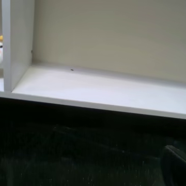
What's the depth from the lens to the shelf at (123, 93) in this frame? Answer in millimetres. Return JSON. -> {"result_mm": 392}
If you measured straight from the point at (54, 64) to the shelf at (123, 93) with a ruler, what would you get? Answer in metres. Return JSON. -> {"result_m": 0.215}
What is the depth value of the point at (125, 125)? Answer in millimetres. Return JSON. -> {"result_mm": 434}
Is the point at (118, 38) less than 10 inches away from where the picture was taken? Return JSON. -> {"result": false}
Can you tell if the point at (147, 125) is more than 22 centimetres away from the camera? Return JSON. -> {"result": true}
